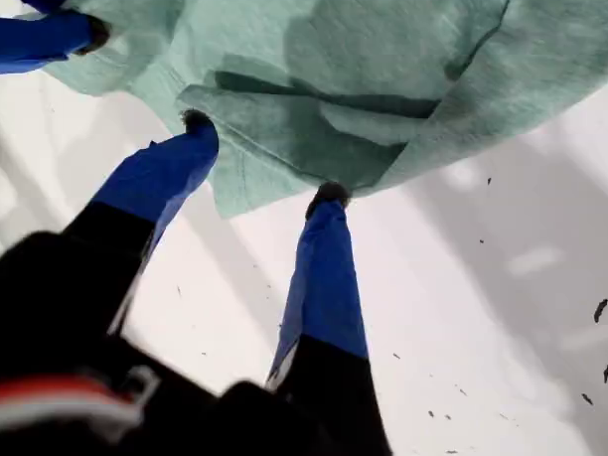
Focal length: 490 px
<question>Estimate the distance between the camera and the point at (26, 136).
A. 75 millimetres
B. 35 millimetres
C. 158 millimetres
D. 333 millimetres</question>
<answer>D</answer>
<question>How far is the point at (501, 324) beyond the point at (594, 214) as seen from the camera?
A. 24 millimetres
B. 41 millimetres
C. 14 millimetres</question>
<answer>B</answer>
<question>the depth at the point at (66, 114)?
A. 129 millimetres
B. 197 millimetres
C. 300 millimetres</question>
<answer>C</answer>
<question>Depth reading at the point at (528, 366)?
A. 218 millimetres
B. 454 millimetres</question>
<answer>A</answer>
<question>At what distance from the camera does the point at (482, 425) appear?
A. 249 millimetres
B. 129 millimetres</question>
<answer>A</answer>
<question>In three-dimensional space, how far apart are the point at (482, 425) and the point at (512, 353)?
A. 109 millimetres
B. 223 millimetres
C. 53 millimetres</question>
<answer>C</answer>
